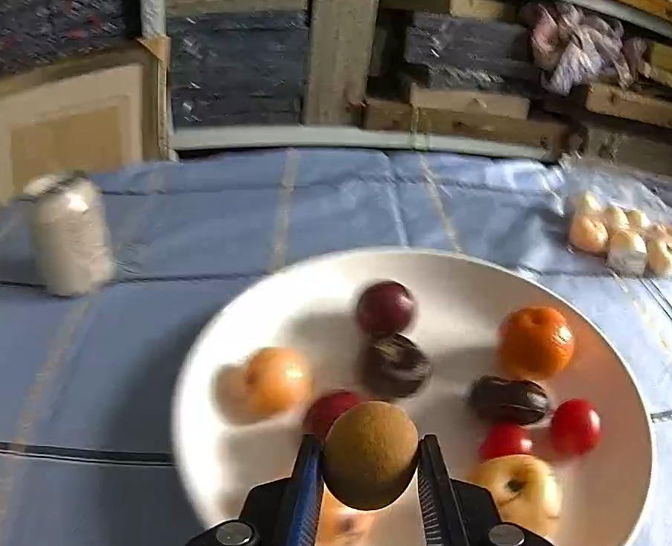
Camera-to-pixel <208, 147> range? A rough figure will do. about 1288 mm
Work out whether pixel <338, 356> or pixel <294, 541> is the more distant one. pixel <338, 356>
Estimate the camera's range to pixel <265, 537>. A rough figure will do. about 77 mm
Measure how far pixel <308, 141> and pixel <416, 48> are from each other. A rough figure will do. about 402 mm
